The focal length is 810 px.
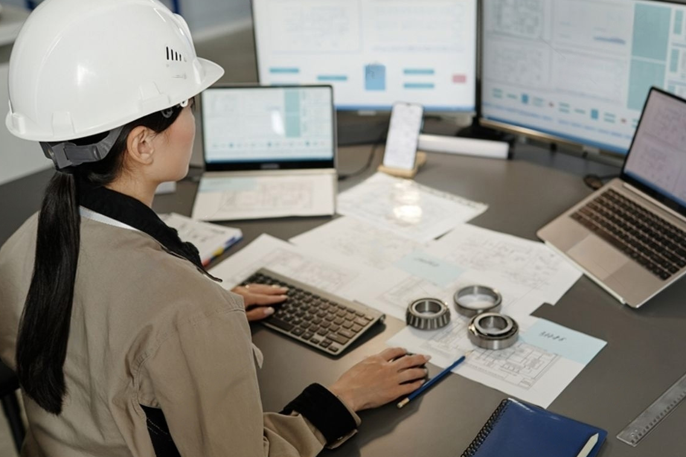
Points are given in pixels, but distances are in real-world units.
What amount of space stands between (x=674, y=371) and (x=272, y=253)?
84 centimetres

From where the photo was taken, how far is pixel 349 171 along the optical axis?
2128 mm

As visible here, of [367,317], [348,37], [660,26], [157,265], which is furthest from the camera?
[348,37]

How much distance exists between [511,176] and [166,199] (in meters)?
0.87

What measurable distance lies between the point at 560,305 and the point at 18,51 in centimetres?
102

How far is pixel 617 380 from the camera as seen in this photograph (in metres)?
1.32

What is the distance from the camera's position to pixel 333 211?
6.23ft

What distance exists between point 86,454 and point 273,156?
99 cm

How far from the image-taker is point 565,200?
191cm

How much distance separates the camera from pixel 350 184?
205 centimetres

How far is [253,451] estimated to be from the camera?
43.2 inches

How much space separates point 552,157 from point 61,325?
4.72ft

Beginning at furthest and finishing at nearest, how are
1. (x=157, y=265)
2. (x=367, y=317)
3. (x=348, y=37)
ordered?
(x=348, y=37)
(x=367, y=317)
(x=157, y=265)

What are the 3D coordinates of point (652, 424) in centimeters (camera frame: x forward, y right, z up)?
(122, 47, -30)

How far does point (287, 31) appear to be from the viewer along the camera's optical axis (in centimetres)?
217

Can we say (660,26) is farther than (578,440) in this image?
Yes

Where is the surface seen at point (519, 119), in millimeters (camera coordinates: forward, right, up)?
(2127, 467, 288)

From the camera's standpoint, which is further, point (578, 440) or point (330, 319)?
point (330, 319)

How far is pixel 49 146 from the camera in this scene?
3.81 ft

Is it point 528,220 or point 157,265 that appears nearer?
point 157,265

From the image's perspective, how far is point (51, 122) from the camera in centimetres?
115

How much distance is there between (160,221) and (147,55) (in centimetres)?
24

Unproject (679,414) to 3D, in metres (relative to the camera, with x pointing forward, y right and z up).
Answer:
(1.23, 0.52, -0.29)
